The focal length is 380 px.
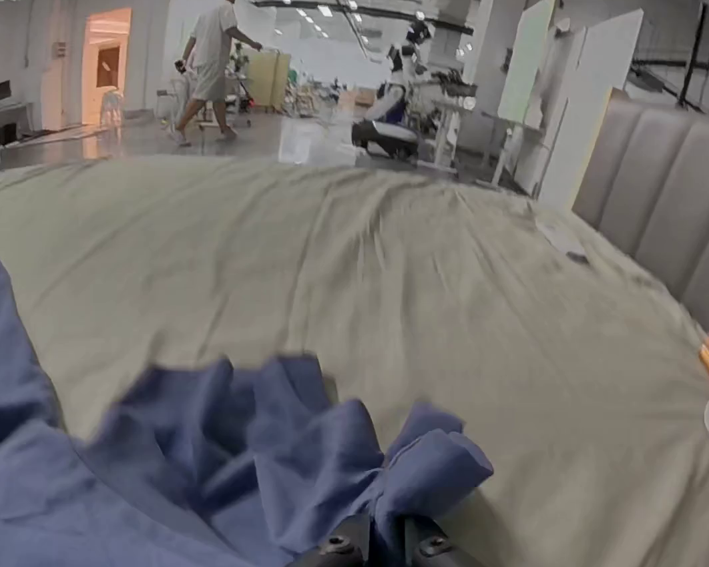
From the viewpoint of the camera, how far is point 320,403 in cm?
22.1

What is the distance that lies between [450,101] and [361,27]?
3.667 meters

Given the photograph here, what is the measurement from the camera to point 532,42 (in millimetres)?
3150

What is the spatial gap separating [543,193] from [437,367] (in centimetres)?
324.0

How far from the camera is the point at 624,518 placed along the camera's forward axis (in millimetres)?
161

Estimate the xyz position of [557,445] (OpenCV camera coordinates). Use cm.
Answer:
(13.8, 10.6, 21.5)

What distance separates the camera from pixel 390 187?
2.440 ft

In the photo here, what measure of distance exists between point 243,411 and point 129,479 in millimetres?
73

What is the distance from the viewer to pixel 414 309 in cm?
34.6

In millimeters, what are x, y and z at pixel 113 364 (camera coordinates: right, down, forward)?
(-175, 50, 235)

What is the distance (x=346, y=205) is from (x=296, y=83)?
698.8cm

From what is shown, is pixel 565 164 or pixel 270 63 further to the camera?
pixel 270 63

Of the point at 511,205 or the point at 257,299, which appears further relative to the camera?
the point at 511,205

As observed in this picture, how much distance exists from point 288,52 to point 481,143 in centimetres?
395.0

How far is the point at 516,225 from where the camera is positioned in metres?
0.668

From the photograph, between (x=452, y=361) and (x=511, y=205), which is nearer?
(x=452, y=361)

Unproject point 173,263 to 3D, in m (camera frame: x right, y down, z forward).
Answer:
(-0.189, -0.027, 0.373)

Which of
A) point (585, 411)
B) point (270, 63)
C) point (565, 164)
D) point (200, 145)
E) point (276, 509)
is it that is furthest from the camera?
point (270, 63)

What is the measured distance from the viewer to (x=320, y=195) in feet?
2.084

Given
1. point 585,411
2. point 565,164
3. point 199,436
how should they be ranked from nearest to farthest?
point 199,436
point 585,411
point 565,164

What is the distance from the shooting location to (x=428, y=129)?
5007 mm

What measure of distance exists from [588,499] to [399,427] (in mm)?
131

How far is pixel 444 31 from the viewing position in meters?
5.790
